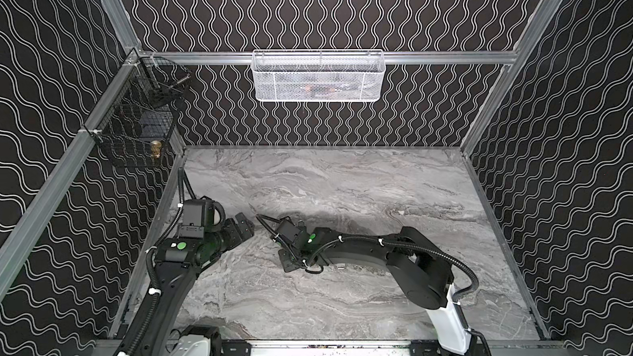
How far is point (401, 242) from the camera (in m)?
0.549
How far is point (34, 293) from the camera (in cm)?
59.2
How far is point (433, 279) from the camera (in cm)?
52.7
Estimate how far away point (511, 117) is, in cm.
99.5
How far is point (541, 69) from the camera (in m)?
0.874
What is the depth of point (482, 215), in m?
1.031
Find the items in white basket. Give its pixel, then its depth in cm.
(305, 87), 97.5 cm
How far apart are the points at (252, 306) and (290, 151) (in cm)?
60.8
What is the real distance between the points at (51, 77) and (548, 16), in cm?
124.3
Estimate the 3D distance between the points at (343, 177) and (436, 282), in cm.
64.4
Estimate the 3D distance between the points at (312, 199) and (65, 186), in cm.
68.4
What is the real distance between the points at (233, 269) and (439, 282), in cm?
60.4
